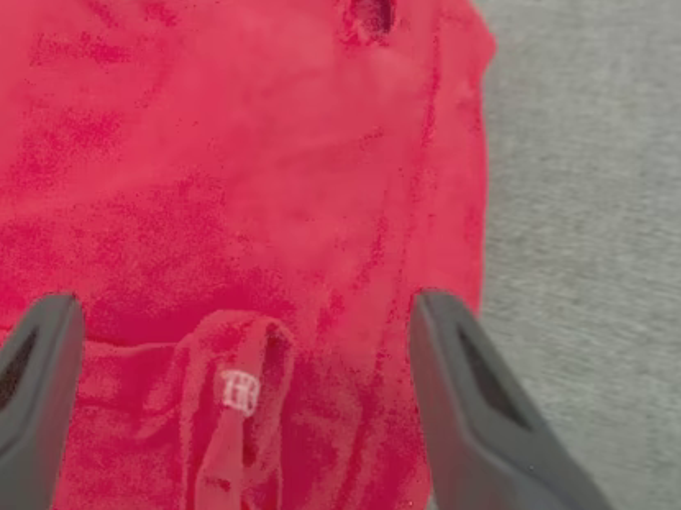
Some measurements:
Which object has the greater depth, pixel (35, 341) or pixel (248, 168)?
Pixel (248, 168), I'd say.
camera to pixel (498, 59) distance pls
Roughly 23 centimetres from the viewpoint.
Measure pixel (320, 110) to pixel (498, 59), straight line.
Estimated: 6 centimetres.
